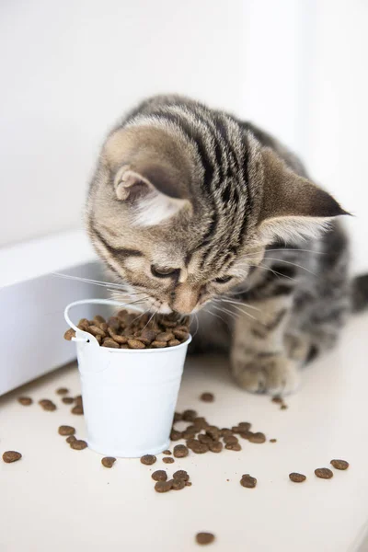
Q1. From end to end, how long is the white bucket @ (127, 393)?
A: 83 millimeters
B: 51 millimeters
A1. A

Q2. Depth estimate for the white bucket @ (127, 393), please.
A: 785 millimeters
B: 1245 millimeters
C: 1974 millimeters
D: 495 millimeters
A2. D

